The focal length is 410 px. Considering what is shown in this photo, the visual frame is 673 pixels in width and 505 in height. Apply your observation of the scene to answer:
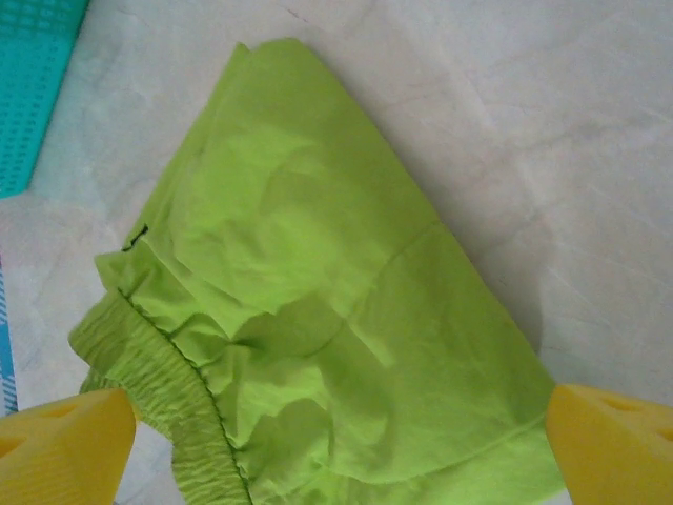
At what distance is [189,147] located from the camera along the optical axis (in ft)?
0.865

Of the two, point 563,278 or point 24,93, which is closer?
point 563,278

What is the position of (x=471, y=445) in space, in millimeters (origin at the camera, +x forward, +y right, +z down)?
(162, 55, 76)

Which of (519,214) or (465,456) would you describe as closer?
(465,456)

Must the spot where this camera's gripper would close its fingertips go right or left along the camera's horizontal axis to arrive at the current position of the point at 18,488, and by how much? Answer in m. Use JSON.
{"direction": "left", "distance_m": 0.049}

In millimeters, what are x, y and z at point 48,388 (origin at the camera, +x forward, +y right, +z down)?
(520, -359, 171)

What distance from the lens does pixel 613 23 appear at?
0.164 m

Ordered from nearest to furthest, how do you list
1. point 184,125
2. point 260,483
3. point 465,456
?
1. point 465,456
2. point 260,483
3. point 184,125

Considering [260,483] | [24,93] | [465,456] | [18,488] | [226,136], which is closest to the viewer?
[18,488]

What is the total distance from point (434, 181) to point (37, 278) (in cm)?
50.4

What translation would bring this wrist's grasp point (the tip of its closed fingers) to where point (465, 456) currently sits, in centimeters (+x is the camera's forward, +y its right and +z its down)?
(7.0, 5.2, 4.5)

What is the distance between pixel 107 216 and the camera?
15.41 inches

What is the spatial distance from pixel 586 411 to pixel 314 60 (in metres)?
0.199

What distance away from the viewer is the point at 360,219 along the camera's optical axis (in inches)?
7.31

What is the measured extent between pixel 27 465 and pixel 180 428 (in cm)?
22.3

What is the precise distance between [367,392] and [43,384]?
1.740ft

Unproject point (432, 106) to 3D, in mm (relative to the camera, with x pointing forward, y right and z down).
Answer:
(209, 51, -75)

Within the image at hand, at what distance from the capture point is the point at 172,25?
0.309 meters

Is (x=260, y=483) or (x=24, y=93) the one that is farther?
(x=24, y=93)

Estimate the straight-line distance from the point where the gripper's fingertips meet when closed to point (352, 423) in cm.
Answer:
10.0

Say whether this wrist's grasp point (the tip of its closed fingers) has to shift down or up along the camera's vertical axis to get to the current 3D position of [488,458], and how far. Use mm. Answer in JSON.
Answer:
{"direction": "down", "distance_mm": 47}

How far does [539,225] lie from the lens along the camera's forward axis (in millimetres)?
188

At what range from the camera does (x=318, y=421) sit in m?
0.216

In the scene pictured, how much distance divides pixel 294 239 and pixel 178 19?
0.716 feet

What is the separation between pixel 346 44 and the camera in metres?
0.231

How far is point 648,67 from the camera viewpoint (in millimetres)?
160

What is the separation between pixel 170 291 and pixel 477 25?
0.229 m
